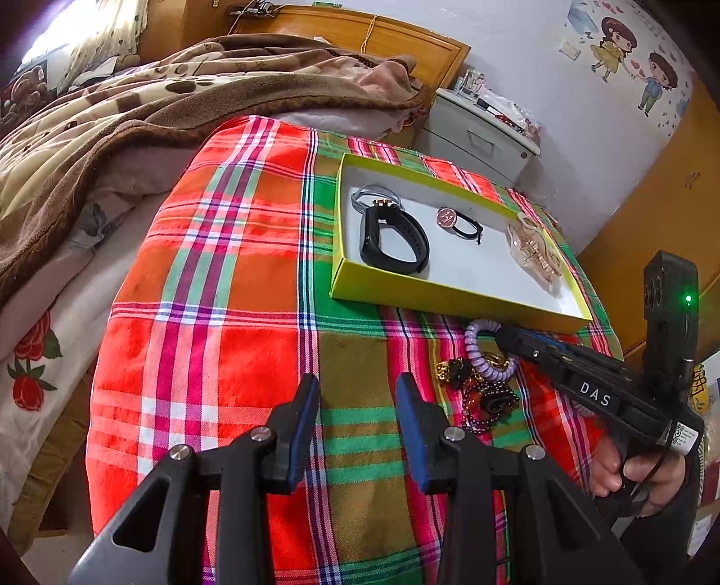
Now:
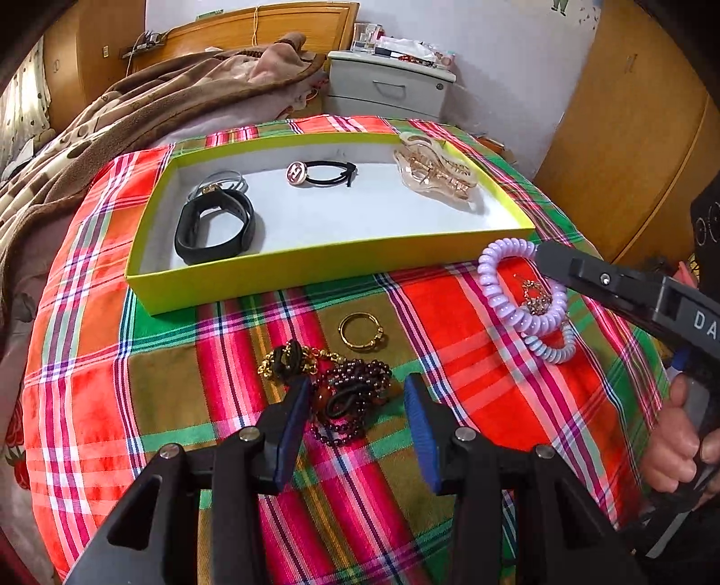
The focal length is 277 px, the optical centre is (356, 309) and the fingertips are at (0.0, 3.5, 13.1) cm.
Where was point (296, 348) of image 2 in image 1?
[468, 364]
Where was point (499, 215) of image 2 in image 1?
[569, 303]
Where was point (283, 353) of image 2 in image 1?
[454, 365]
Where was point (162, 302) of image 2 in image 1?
[353, 290]
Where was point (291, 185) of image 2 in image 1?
[439, 226]
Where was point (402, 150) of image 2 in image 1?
[515, 226]
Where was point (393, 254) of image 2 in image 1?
[509, 313]
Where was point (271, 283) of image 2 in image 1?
[435, 307]
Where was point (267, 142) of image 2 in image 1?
[419, 177]
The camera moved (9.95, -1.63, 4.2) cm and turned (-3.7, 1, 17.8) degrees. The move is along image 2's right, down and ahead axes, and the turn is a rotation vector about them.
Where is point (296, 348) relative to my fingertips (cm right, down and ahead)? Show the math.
Match in image 1: (468, 364)
Lens distortion: too large to triangulate
Depth ≈ 12.4 cm
Right of the camera = (x − centre x) × depth / focal length = (296 − 356) × 12.4 / 277 = -2.7 cm
Down from the camera = (y − centre y) × depth / focal length = (348 − 309) × 12.4 / 277 = 1.7 cm
Offset = (right, down, depth) − fingertips = (-2.7, 1.7, 12.4) − (0.0, 3.5, 13.1) = (-2.7, -1.8, -0.7) cm
Would closing now pinch that exact spot? maybe
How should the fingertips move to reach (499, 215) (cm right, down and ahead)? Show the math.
Match in image 1: (569, 303)
Lens distortion: too large to triangulate
Depth ≈ 21.1 cm
Right of the camera ≈ 12.7 cm
Down from the camera ≈ -8.3 cm
Offset = (right, down, depth) − fingertips = (12.7, -8.3, 21.1) − (0.0, 3.5, 13.1) = (12.7, -11.8, 8.0) cm
Would closing now pinch that exact spot? no
